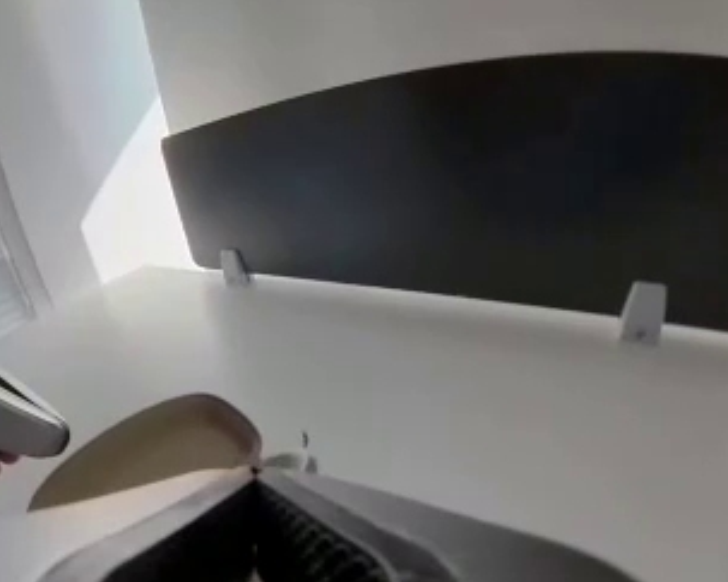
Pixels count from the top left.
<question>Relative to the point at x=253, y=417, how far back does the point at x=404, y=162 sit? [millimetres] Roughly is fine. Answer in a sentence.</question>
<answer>Along the viewing axis, the point at x=404, y=162 lies beyond the point at x=253, y=417 by 78 mm.</answer>
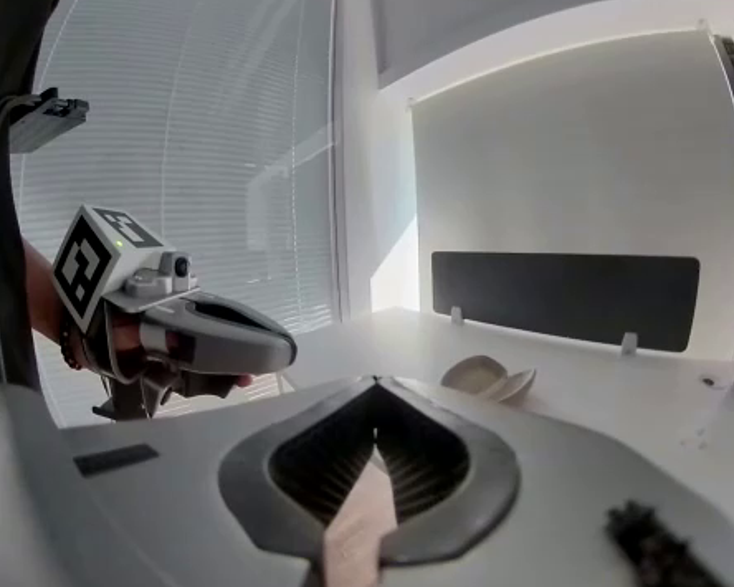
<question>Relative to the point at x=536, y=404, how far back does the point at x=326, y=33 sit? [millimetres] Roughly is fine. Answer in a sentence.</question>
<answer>Along the viewing axis, the point at x=326, y=33 lies beyond the point at x=536, y=404 by 318 mm.</answer>
